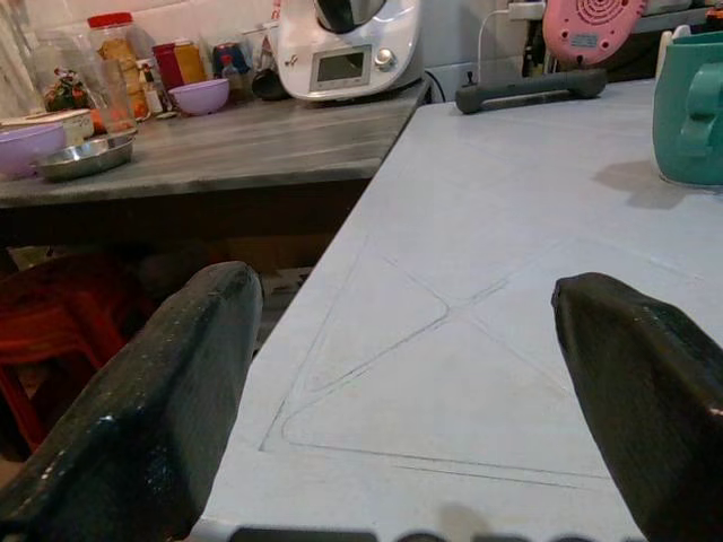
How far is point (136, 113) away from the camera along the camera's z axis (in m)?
1.164

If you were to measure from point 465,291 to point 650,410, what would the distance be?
0.631 feet

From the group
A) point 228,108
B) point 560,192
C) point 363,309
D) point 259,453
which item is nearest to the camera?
point 259,453

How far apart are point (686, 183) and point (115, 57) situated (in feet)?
4.190

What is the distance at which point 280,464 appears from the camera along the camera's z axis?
17.5 cm

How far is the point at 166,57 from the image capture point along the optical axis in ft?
3.767

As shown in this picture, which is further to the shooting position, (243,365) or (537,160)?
(537,160)

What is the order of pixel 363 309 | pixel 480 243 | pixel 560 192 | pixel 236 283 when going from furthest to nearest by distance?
pixel 560 192 → pixel 480 243 → pixel 363 309 → pixel 236 283

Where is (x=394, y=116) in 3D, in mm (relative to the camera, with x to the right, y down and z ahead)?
(52, -235, 727)

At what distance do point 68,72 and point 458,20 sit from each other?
991mm

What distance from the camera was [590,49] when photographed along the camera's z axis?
67.9 centimetres

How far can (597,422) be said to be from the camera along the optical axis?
0.085m

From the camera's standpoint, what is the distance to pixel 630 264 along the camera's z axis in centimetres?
25.9

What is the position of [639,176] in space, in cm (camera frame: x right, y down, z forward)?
(22.5, -7.1, 36.9)

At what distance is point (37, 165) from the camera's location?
69.3 cm

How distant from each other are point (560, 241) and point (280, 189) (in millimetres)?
356

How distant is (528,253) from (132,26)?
4.254 ft

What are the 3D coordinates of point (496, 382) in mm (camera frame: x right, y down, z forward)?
(58, 51, 197)

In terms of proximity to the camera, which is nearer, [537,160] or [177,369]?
[177,369]

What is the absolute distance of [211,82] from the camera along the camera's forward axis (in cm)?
112.1

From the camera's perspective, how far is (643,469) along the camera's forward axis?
0.071 meters

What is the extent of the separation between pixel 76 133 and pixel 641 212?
100.6 centimetres

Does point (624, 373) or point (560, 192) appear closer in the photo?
point (624, 373)
